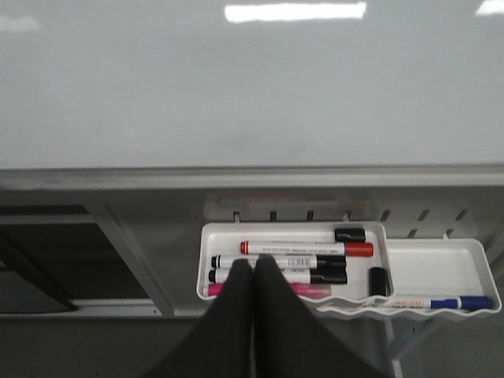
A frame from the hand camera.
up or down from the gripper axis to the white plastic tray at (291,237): down
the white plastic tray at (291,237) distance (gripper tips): 31 centimeters
